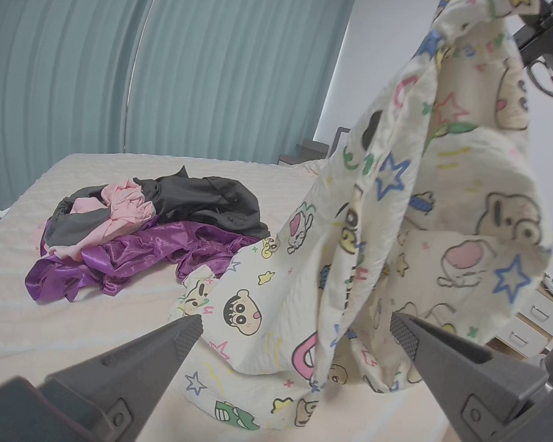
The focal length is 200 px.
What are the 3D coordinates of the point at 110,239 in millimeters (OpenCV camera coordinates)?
(-260, 30, 267)

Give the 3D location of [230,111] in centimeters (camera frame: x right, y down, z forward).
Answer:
(-36.7, -84.2, 142.2)

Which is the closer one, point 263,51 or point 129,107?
point 129,107

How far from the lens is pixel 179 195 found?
386mm

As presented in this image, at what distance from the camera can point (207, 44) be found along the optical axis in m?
1.071

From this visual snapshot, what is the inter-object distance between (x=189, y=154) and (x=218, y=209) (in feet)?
3.966

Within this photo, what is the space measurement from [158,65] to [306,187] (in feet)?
4.053

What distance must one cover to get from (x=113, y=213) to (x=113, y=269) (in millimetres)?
95

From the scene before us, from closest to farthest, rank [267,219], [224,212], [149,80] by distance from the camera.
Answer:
1. [224,212]
2. [267,219]
3. [149,80]

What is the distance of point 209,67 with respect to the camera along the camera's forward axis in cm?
116.9

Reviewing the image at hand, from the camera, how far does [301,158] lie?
201.8cm

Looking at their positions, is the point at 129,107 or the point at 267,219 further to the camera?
the point at 129,107

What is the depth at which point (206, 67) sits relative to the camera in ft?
3.808

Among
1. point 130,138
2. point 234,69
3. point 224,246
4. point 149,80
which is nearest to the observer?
point 224,246

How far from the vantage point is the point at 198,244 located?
1.122 feet

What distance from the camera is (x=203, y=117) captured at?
1336mm

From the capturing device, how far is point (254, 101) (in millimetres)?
1485

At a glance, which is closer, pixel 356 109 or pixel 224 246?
pixel 224 246

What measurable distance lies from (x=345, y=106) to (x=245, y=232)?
183.0 cm

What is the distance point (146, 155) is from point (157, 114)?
39.6 centimetres

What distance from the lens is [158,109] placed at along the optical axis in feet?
3.735

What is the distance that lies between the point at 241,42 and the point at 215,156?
2.983 ft

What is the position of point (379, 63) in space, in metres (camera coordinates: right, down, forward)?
(0.870, -1.378, 1.326)
